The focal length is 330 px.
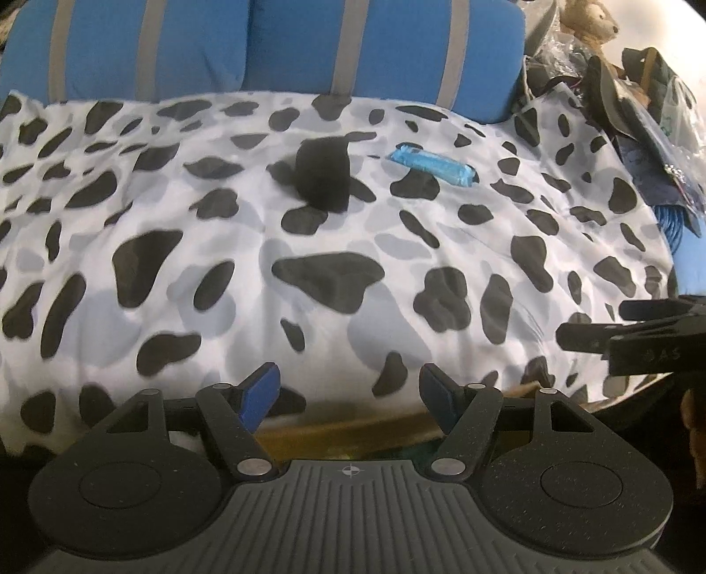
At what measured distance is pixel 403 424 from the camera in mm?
244

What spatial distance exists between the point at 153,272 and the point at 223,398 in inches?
9.52

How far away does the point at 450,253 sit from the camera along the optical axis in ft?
1.18

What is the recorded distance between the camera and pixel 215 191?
0.35 meters

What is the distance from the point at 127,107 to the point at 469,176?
64.0cm

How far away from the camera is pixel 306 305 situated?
0.29 m

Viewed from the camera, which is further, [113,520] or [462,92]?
[462,92]

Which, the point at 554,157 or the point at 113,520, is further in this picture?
the point at 554,157

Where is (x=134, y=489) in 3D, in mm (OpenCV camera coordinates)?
(-43, 39, 46)

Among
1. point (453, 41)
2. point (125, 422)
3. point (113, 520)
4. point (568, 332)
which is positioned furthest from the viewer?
point (453, 41)

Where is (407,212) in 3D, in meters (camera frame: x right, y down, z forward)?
(0.070, -0.101, 0.395)

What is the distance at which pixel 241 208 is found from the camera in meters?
0.34

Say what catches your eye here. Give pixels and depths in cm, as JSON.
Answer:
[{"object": "cow-print bed cover", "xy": [221, 265], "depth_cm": 28.8}, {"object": "light blue soft packet", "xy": [433, 164], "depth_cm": 45.9}]

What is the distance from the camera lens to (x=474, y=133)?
0.54 meters

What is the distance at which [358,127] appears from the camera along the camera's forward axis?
0.53m

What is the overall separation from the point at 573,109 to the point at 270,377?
0.79 m

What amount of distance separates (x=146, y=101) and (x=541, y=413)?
0.73m

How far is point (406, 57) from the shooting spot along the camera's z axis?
517 mm
